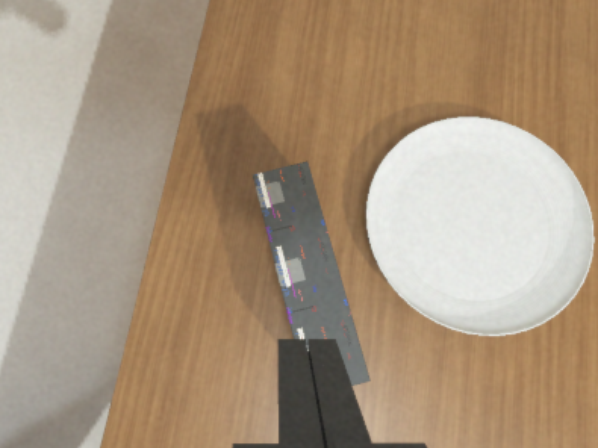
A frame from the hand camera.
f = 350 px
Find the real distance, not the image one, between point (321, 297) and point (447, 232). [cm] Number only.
14.5
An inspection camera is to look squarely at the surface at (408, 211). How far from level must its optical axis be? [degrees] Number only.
90
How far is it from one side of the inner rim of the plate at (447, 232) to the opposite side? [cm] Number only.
19.4
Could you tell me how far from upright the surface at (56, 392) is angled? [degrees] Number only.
0
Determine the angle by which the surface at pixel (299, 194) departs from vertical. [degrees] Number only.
90
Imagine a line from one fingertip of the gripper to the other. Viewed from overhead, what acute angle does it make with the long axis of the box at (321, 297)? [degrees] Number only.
76
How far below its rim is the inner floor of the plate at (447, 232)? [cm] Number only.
1.4
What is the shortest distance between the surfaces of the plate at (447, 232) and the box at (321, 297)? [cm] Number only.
3.9
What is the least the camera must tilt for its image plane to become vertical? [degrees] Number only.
79
